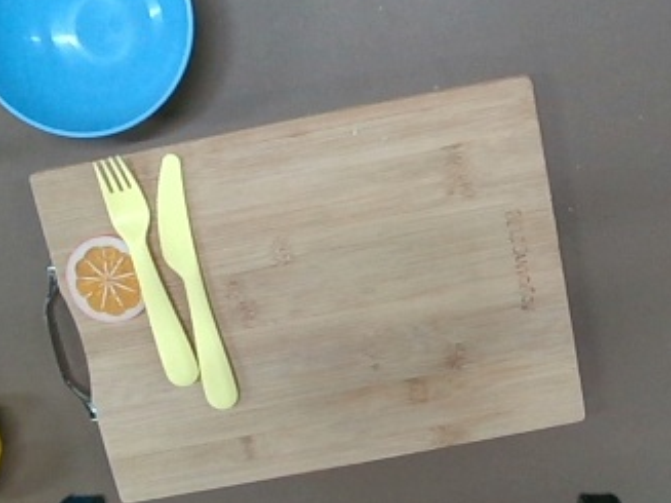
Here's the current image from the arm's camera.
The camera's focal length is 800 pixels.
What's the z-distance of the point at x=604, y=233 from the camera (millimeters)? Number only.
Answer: 521
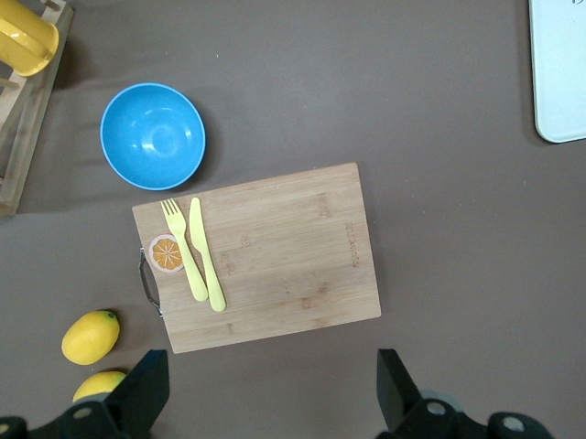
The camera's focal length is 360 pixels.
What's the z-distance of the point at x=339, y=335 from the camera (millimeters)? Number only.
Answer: 558
